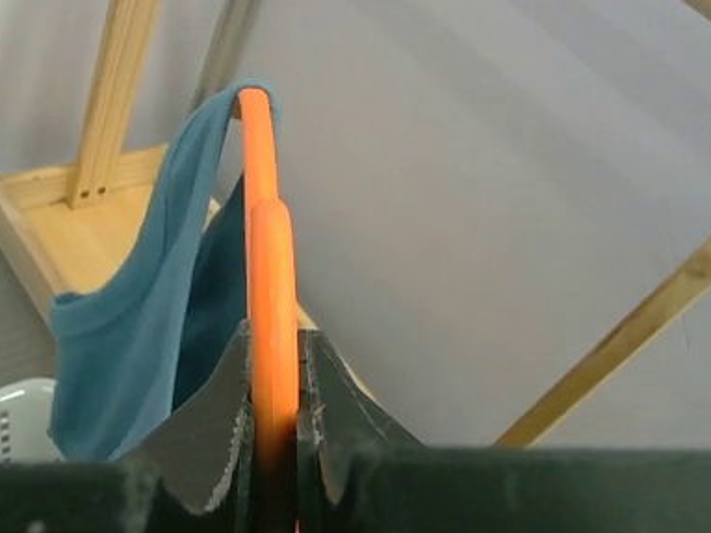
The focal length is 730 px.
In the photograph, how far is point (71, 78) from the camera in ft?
2.61

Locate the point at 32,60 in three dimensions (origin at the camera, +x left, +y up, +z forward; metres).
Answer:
(0.342, 0.219, 0.744)

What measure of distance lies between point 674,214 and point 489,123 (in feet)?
0.60

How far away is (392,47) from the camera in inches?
29.22

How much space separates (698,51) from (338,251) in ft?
1.46

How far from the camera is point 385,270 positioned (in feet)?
2.71

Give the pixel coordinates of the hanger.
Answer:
(268,273)

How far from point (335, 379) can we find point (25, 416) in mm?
532

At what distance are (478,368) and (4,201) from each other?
529mm

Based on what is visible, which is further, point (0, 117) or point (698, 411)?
point (0, 117)

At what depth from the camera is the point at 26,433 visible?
0.58 m

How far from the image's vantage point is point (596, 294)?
2.149ft

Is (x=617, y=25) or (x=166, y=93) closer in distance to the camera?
(x=617, y=25)

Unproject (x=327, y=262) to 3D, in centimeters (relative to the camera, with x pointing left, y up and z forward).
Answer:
(3.5, 0.5, 89.1)

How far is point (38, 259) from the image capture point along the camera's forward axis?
71.4 cm

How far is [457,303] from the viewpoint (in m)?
0.77

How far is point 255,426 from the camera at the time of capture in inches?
4.01

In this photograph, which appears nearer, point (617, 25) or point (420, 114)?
point (617, 25)
